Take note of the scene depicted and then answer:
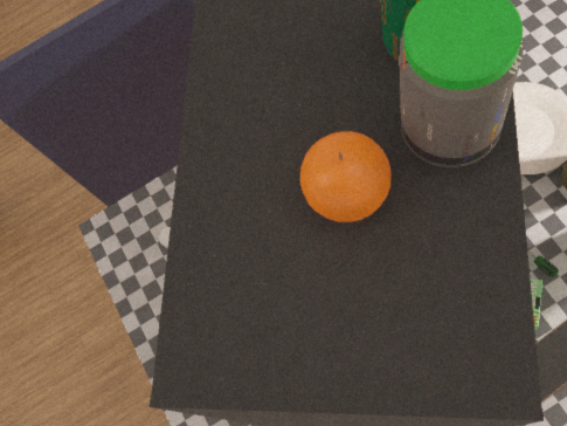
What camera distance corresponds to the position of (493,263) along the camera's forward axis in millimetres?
494

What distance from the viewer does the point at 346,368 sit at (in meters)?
0.487

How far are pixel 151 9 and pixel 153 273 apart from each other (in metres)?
0.478

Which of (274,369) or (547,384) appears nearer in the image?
(274,369)

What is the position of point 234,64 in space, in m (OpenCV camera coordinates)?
(-0.047, -0.140, 0.603)

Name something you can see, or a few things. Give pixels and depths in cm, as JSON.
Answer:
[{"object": "jar", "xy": [458, 73], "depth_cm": 40.6}]

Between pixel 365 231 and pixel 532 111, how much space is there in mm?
744

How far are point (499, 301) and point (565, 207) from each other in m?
0.665

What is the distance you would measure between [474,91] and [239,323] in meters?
0.254

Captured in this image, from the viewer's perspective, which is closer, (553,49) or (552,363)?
(552,363)

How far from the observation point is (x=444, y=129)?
462 mm

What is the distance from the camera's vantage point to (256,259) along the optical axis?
0.531m

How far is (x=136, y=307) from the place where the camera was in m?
1.146

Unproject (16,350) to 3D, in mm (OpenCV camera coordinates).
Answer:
(-899, 464, 2154)

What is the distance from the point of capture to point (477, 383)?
0.466 metres

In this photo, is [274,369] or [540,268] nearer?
[274,369]

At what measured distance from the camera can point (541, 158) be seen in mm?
1094

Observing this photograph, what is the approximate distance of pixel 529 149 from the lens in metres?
1.109
